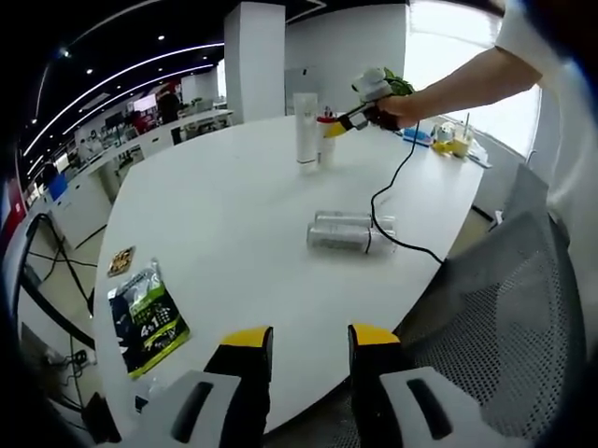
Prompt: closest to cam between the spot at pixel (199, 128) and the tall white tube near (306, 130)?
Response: the tall white tube near (306, 130)

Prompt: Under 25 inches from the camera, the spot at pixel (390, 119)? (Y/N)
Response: Y

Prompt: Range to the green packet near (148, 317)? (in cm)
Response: 16.8 centimetres

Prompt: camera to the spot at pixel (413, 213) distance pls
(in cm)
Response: 33.9 centimetres

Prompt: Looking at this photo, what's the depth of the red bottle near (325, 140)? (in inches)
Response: 16.0 inches

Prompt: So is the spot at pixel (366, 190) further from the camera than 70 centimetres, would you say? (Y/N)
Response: N

